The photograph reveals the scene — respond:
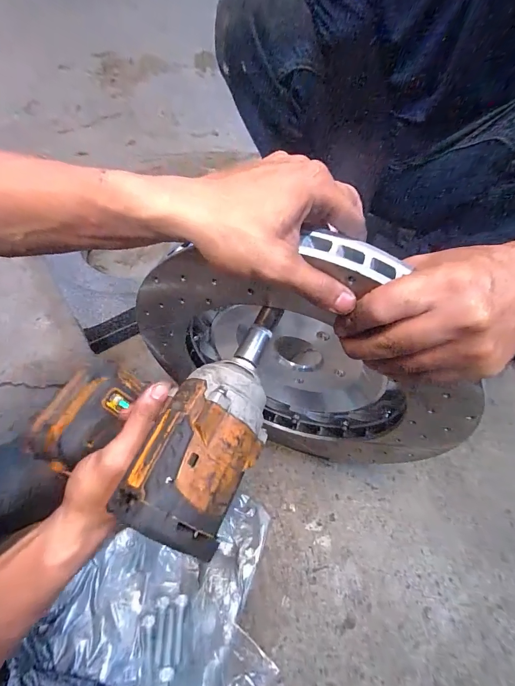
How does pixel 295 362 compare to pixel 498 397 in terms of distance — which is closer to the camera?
pixel 295 362

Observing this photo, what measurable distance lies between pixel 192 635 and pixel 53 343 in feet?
1.693

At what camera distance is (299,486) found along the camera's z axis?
19.15 inches

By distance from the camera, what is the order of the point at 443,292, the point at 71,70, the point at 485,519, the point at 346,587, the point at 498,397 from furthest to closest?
the point at 71,70, the point at 498,397, the point at 485,519, the point at 346,587, the point at 443,292

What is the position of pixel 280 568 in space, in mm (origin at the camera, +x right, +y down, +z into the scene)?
(30, 299, 426)

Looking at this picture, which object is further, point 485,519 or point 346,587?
point 485,519

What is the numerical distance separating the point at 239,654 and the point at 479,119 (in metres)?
0.784

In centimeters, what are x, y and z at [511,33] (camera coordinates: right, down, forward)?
(34.5, -42.0, 43.6)

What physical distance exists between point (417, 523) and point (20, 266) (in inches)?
35.53

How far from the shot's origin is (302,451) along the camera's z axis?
509mm

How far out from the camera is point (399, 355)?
0.736 ft

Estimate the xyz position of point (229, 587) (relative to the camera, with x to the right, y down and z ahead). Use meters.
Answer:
(-0.032, 0.287, 0.378)

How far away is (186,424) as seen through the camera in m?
0.196

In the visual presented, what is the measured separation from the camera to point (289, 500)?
0.475 metres

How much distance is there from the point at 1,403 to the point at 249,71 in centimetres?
67.5

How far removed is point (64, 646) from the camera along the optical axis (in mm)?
341

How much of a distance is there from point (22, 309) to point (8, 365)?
13.2 cm

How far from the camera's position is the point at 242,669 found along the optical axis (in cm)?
32.1

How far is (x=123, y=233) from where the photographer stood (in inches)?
8.85

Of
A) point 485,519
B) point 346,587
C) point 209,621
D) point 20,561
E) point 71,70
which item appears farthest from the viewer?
point 71,70

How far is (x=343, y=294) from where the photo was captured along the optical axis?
22.4 cm

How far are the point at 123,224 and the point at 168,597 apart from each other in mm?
415

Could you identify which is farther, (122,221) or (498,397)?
(498,397)
